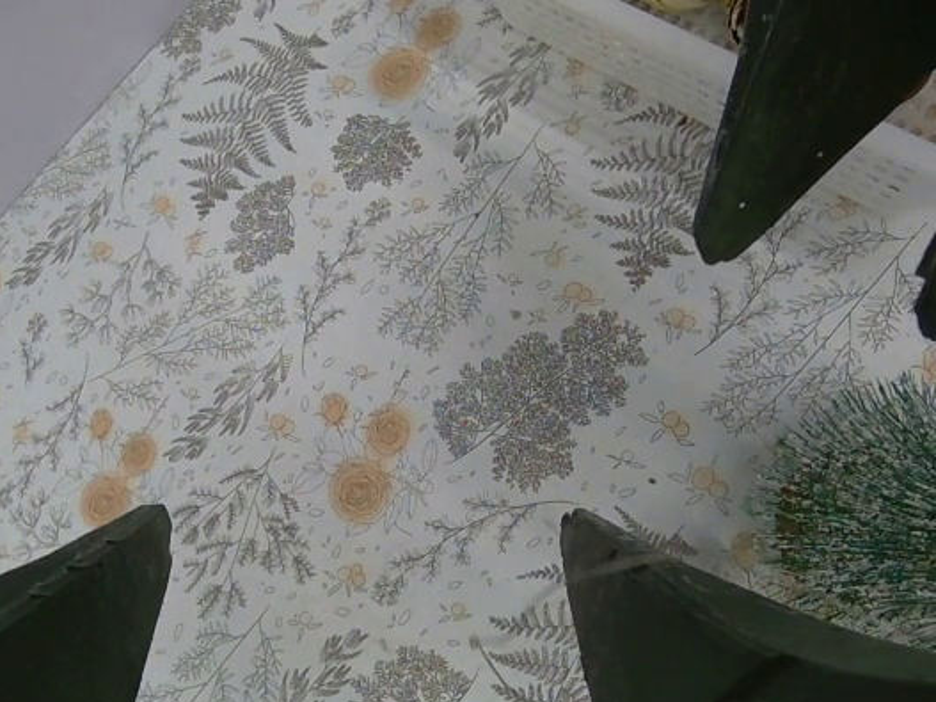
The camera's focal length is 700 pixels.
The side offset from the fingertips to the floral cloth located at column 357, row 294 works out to 0.8 cm left.
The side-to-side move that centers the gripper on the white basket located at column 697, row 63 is 15.2 cm right.
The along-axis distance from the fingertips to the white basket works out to 25.7 cm.
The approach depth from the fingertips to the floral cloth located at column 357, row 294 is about 28.2 cm.
